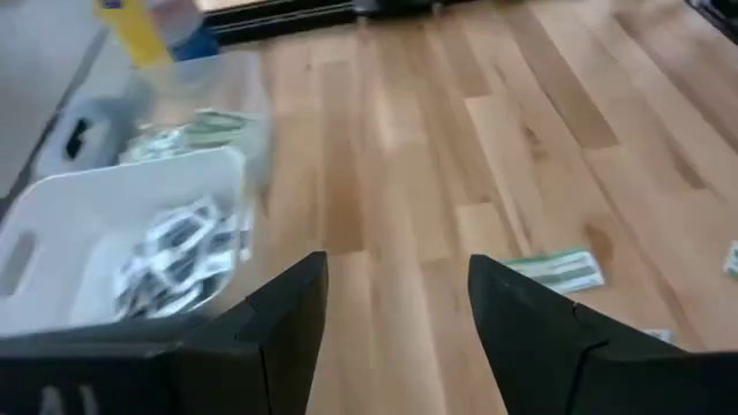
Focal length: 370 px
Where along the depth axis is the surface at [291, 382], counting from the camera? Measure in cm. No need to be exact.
7 centimetres

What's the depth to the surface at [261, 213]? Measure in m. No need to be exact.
0.35 metres

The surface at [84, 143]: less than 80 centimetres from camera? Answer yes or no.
Yes

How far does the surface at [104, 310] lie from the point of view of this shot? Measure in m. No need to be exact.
0.33 metres

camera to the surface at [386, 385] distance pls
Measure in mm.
275 millimetres

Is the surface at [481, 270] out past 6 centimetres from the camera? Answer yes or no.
Yes

